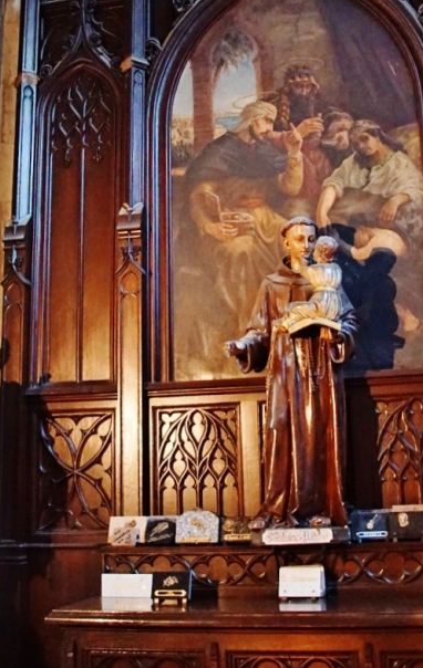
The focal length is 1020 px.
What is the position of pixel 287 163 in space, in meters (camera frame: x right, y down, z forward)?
(0.56, -1.25, 7.36)

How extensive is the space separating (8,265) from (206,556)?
261 cm

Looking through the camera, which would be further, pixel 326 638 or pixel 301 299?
pixel 301 299

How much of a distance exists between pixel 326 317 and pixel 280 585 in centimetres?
160

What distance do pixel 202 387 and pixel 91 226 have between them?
1543 mm

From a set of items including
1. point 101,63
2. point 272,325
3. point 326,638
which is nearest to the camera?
point 326,638

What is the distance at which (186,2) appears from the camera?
25.2 feet

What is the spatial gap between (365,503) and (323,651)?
151cm

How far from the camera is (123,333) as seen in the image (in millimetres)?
7202

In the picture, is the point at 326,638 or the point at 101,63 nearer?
the point at 326,638

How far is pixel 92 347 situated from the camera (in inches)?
292

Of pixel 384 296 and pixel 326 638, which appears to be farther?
pixel 384 296

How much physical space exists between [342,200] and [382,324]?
95 centimetres

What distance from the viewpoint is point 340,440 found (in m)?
6.35

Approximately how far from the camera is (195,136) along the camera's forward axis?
756 centimetres

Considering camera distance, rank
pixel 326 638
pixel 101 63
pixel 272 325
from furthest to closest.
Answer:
1. pixel 101 63
2. pixel 272 325
3. pixel 326 638

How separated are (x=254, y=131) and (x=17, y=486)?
3.09m

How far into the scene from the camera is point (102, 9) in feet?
26.0

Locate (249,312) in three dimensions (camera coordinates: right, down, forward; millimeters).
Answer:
(271, -156, 7227)

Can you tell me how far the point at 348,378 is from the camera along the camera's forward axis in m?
6.83

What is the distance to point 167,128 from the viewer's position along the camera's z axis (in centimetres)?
761

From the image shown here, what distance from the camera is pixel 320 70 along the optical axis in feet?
24.4

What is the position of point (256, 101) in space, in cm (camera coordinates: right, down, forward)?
(34, -175, 752)
